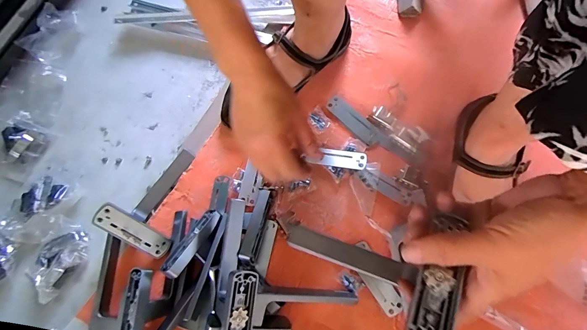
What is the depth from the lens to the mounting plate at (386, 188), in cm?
46.5
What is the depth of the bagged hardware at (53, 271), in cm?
44.8
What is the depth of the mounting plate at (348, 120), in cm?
50.2
